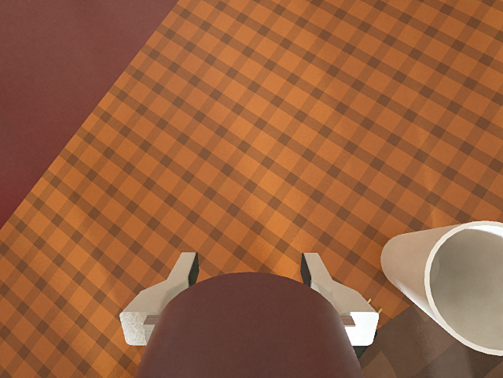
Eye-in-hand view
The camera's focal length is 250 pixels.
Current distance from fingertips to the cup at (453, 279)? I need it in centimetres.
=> 19.9cm.
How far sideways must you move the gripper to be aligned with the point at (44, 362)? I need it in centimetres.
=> Left: 22.5cm.
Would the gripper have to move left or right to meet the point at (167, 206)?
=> Left.
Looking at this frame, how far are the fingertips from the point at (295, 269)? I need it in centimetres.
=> 11.8cm.
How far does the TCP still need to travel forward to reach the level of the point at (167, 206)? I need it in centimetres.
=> 12.4cm.
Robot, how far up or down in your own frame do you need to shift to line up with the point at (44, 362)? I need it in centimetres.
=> Down: 17.3cm.
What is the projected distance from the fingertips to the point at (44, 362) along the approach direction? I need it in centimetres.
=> 5.4cm.
